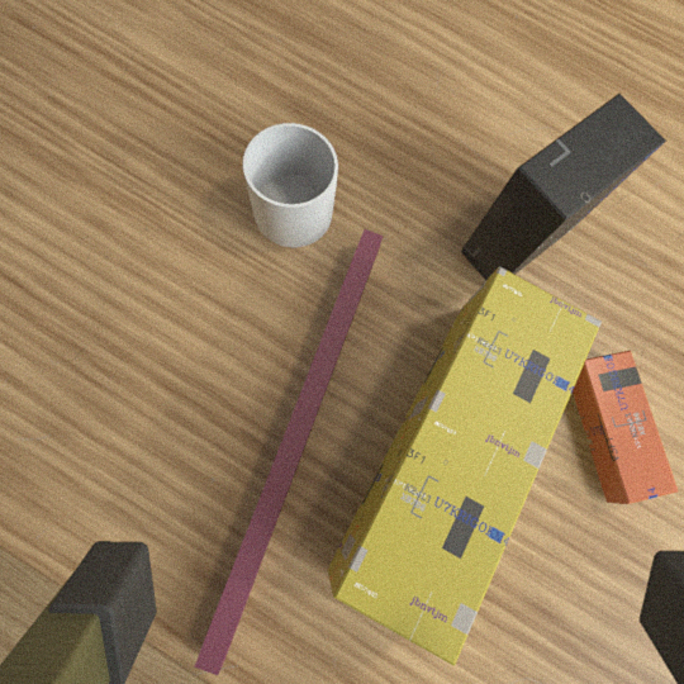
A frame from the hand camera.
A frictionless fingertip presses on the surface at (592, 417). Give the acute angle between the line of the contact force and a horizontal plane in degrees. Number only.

0

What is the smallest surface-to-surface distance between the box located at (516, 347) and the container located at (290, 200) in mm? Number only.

77

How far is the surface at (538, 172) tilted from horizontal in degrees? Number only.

0

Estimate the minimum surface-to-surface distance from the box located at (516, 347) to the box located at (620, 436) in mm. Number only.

13

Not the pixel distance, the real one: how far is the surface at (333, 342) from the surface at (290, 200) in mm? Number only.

80

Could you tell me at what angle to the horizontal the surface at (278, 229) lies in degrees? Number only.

89

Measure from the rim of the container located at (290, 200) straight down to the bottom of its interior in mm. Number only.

38

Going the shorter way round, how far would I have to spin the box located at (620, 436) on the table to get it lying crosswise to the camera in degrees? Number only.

78

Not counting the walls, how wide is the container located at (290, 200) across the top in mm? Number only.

38

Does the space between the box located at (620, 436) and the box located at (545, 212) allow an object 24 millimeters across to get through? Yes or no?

Yes

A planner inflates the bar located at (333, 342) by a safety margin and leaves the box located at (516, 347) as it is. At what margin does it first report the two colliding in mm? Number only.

27

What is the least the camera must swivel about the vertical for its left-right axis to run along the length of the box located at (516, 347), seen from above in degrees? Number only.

61

